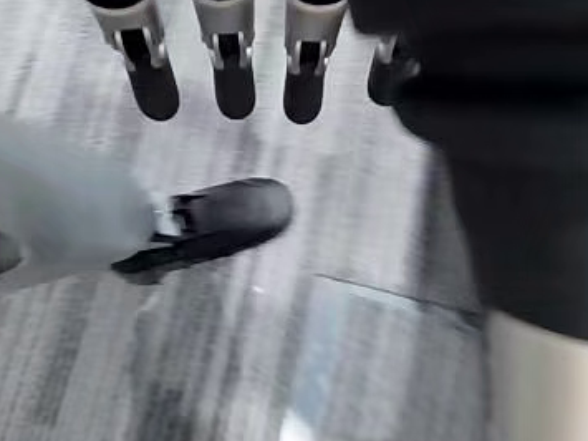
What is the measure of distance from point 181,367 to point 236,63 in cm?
40.7

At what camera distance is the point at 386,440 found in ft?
1.692

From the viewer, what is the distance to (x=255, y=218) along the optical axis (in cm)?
51.1

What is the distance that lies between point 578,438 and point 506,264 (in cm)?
2.4

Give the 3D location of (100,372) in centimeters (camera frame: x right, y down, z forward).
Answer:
(-19.7, 15.3, 50.6)

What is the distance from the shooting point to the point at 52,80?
21.02 inches

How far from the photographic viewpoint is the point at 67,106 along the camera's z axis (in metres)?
0.530

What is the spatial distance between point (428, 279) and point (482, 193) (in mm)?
483

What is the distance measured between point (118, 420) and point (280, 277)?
0.215 metres

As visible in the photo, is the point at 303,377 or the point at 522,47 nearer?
the point at 522,47

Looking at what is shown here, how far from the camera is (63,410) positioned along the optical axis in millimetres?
500

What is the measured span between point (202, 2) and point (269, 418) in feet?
1.492

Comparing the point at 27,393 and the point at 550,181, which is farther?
the point at 27,393

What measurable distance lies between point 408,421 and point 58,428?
0.347 meters

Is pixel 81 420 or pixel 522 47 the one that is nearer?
pixel 522 47

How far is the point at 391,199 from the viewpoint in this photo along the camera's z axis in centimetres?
54.0

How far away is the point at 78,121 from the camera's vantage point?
529mm

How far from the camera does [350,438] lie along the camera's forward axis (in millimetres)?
515

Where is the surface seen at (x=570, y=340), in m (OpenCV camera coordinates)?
(0.035, 0.015, 0.068)

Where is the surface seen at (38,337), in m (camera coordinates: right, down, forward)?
(-0.262, 0.119, 0.504)

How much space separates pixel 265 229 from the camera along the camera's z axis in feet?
1.693
